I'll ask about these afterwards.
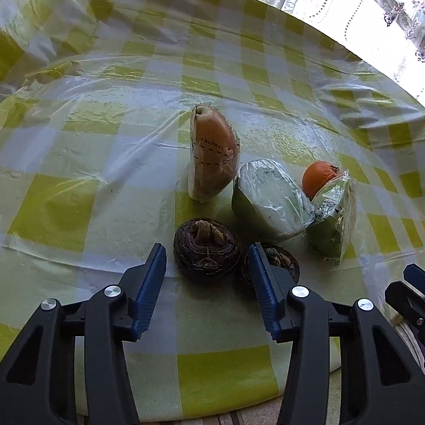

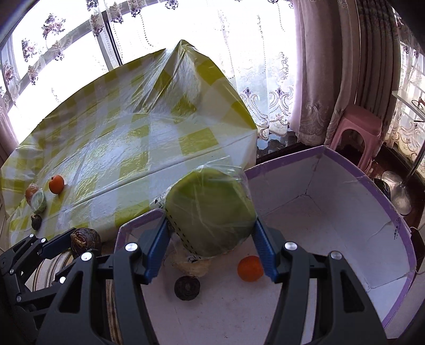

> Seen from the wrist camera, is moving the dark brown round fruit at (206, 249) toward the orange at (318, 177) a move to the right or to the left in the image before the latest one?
right
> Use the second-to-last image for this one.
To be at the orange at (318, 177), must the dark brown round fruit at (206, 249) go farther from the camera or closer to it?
farther
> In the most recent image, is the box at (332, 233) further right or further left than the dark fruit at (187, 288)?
right
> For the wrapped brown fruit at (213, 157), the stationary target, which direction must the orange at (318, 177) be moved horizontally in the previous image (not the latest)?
left
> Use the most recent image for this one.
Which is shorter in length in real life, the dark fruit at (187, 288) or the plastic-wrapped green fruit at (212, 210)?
the dark fruit
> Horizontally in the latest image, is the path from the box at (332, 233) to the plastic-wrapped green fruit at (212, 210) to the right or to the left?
left
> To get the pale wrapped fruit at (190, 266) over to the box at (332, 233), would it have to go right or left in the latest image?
right
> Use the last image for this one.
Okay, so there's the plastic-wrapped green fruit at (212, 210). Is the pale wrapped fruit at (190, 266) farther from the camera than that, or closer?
farther
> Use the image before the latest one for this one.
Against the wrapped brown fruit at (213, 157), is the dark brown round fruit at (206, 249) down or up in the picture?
down
